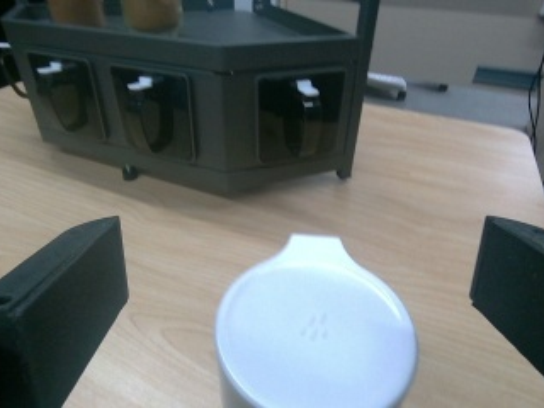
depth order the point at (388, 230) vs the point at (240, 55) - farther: the point at (388, 230)
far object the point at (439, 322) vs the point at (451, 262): the point at (451, 262)
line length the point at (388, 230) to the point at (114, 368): 10.2 in
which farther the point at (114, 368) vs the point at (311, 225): the point at (311, 225)
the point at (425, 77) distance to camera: 61.3 in
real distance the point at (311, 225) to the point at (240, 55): 6.6 in
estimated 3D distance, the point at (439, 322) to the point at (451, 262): 2.7 in
